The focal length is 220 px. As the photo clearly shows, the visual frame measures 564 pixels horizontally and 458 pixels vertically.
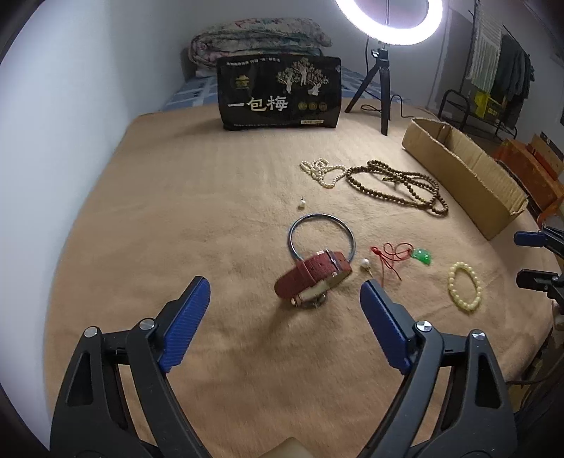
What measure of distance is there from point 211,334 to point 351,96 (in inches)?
30.16

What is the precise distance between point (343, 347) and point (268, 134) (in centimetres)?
35.6

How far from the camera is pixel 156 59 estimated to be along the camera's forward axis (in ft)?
1.634

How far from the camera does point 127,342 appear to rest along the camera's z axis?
55 millimetres

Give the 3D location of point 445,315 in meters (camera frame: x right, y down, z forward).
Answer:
(0.165, 0.094, 0.160)

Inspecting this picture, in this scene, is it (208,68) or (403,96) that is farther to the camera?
(403,96)

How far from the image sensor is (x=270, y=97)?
0.356m

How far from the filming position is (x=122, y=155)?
34.0 centimetres

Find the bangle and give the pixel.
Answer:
(320, 237)

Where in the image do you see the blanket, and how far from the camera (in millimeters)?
(211, 197), 260 millimeters

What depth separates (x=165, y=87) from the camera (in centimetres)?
63.0

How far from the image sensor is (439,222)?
0.790 feet

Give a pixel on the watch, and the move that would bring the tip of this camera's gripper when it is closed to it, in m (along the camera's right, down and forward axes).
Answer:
[312, 277], offset (0.020, 0.002, 0.012)

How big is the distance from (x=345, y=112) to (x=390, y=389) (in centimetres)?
55.0

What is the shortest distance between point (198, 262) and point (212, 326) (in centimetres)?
6.6

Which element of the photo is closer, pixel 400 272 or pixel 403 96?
pixel 400 272

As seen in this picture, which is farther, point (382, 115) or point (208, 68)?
point (208, 68)

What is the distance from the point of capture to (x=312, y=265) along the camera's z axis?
0.145 metres

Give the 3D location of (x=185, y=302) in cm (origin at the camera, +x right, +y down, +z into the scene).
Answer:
(-4.3, 3.6, 8.5)

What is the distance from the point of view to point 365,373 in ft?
0.442
